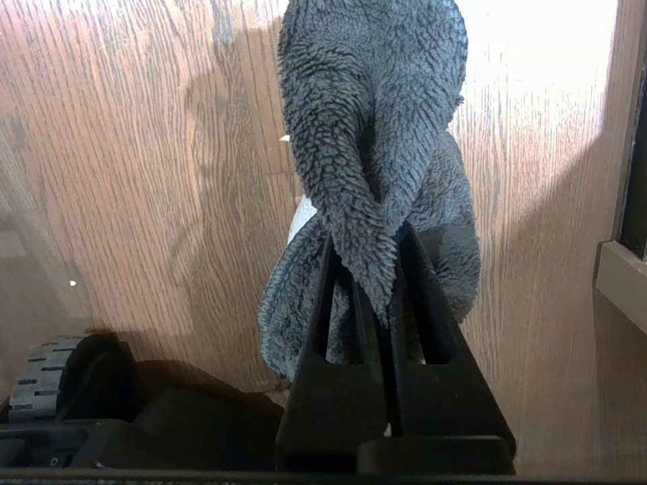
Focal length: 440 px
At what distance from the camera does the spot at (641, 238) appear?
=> ~42.9 cm
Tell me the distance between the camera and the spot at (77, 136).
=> ~44.6 cm
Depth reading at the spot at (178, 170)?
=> ~45.8 cm
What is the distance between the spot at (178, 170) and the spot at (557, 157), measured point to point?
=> ~40.1 cm
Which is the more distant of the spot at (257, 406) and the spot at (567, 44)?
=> the spot at (257, 406)
